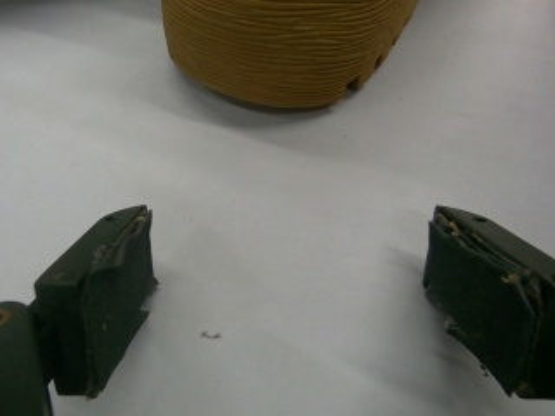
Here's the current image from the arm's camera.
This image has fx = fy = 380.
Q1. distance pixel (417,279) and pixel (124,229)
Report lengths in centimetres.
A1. 7.8 cm

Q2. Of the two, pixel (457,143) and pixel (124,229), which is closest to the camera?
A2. pixel (124,229)

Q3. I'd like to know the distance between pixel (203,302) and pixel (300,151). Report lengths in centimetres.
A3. 6.2 cm

